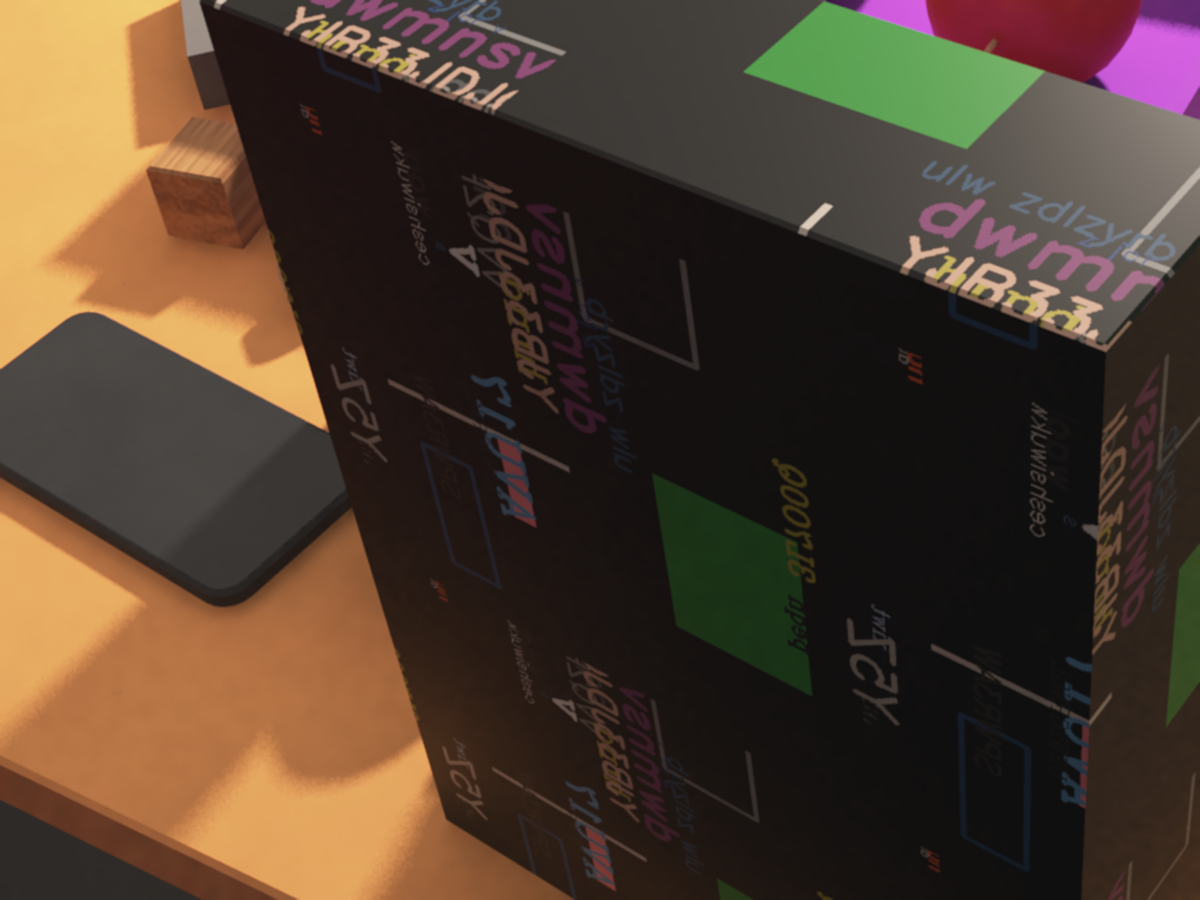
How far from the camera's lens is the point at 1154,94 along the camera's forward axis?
2.745 ft

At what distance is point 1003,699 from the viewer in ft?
1.349

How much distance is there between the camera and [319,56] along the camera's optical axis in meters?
0.425

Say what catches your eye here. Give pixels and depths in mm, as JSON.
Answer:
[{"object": "phone", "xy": [165, 458], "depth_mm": 755}]

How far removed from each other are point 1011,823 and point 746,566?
0.244ft

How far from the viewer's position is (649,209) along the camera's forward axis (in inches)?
15.23

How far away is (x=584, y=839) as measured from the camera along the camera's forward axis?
1.907ft

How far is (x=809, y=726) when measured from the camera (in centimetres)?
46.5

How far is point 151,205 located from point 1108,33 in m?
0.382

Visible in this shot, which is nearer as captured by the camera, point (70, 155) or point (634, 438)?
point (634, 438)

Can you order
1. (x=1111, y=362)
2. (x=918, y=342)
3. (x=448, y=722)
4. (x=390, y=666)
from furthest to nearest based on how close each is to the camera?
(x=390, y=666)
(x=448, y=722)
(x=918, y=342)
(x=1111, y=362)

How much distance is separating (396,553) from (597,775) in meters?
0.076

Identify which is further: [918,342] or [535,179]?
[535,179]

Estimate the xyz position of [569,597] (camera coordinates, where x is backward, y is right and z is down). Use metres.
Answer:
(-0.500, -0.007, 0.034)

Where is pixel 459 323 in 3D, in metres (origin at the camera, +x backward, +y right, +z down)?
(-0.455, -0.030, -0.027)

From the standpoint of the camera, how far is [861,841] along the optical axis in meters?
0.482

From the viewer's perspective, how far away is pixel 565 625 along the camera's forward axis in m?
0.510

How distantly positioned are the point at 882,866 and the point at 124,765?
0.281 meters
